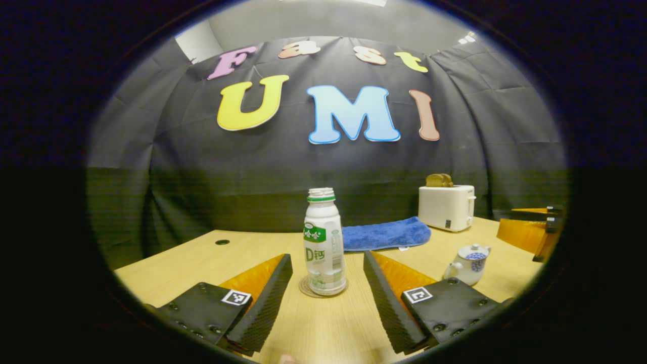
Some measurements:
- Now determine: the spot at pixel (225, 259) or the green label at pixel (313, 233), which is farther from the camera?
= spot at pixel (225, 259)
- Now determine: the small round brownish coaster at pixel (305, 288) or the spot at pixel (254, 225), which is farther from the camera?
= spot at pixel (254, 225)
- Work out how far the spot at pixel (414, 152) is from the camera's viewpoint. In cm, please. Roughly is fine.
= 61
